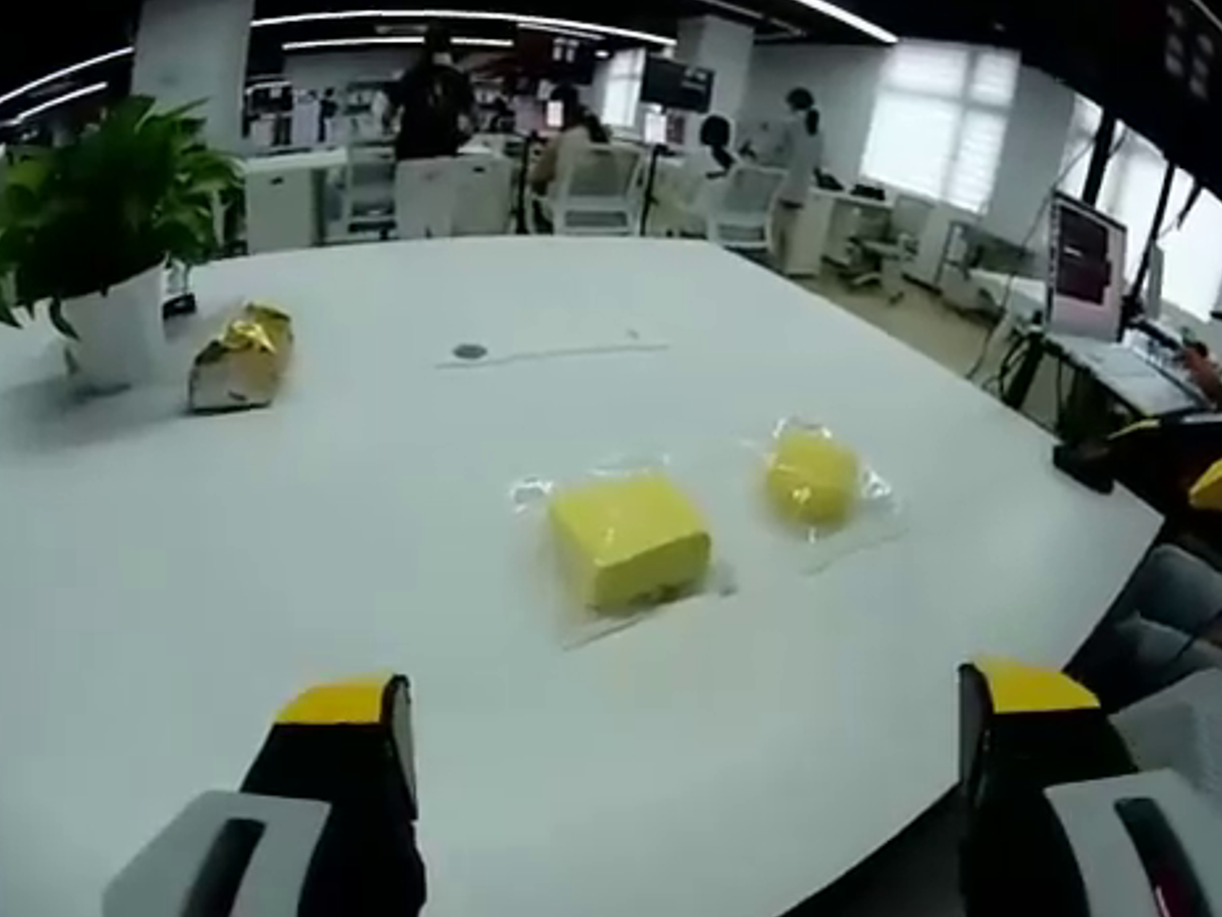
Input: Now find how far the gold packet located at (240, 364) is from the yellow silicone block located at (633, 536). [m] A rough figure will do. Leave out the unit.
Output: 0.42
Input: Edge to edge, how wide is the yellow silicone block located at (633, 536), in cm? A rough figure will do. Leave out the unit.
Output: 9
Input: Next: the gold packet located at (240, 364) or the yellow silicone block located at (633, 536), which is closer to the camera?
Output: yellow silicone block
